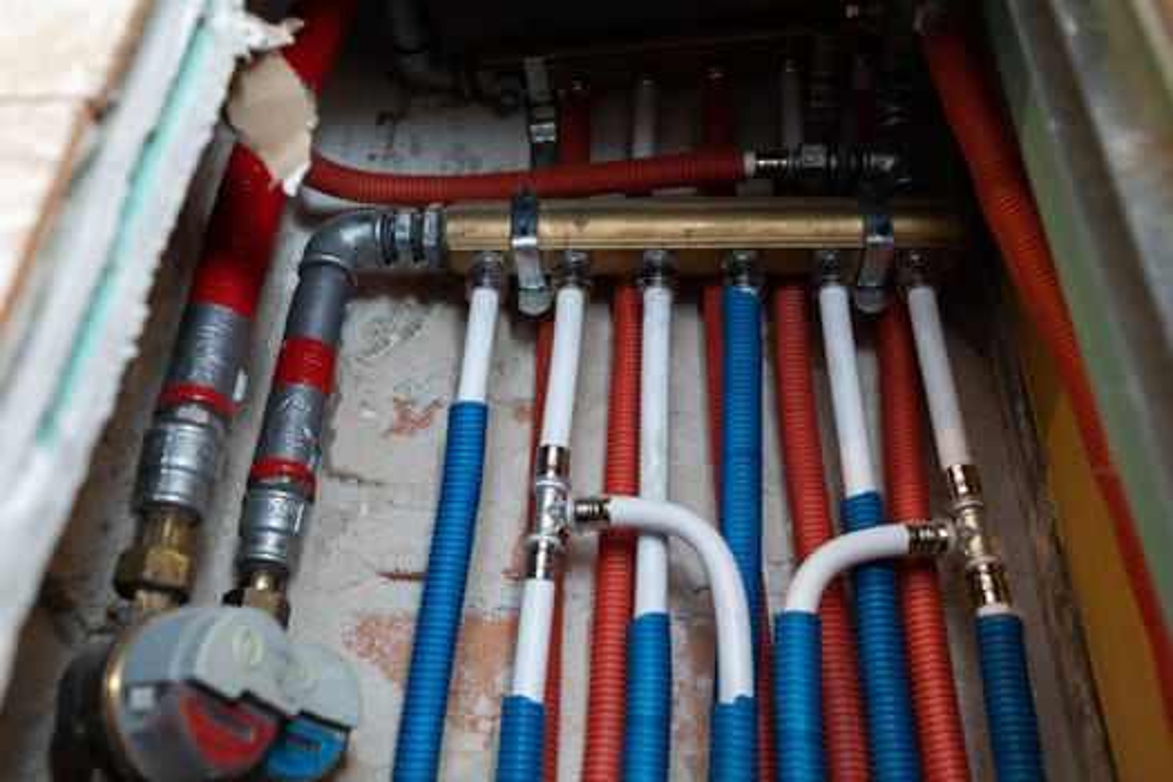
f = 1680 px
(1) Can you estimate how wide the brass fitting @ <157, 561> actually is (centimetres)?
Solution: I'd say 3.4 centimetres.
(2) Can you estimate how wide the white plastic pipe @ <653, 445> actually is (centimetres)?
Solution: I'd say 1.5 centimetres.
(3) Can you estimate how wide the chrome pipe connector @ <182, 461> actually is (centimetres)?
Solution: I'd say 4.2 centimetres.
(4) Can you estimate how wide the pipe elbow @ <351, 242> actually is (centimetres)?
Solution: I'd say 4.0 centimetres.
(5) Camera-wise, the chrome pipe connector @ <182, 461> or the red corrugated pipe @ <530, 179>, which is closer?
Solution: Pretty sure it's the chrome pipe connector.
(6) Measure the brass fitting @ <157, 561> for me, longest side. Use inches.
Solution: My estimate is 2.1 inches.
